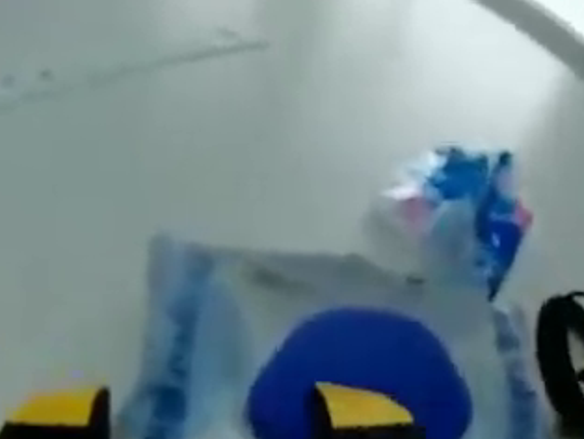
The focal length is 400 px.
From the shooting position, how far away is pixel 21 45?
0.285 m

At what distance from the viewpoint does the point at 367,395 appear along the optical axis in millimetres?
99

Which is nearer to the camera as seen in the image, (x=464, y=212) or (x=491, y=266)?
(x=464, y=212)

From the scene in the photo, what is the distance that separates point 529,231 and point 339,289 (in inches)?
8.87

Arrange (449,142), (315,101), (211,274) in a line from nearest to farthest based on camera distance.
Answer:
1. (211,274)
2. (315,101)
3. (449,142)

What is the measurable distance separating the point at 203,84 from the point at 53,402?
273 millimetres

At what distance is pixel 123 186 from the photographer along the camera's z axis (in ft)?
0.682

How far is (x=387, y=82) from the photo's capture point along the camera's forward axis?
40.9 cm

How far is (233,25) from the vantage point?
0.411m

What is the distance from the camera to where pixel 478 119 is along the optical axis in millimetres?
428

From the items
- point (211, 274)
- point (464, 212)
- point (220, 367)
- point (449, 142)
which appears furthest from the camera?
point (449, 142)

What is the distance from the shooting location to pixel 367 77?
401 millimetres

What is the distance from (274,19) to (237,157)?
293 mm

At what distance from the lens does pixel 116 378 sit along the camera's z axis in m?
0.139

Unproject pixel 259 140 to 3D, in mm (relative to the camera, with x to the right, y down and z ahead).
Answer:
(-22, -55, 270)

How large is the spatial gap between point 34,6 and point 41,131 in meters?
0.285

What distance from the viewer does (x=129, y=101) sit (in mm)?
263

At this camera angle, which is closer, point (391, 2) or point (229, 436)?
point (229, 436)

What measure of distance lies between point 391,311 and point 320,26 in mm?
417

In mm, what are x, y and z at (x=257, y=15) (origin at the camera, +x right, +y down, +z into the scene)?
(-33, -257, 452)

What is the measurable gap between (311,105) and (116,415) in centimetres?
27.4

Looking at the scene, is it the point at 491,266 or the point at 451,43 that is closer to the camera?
the point at 491,266

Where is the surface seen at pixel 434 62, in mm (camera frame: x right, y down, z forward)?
(218, -224, 522)
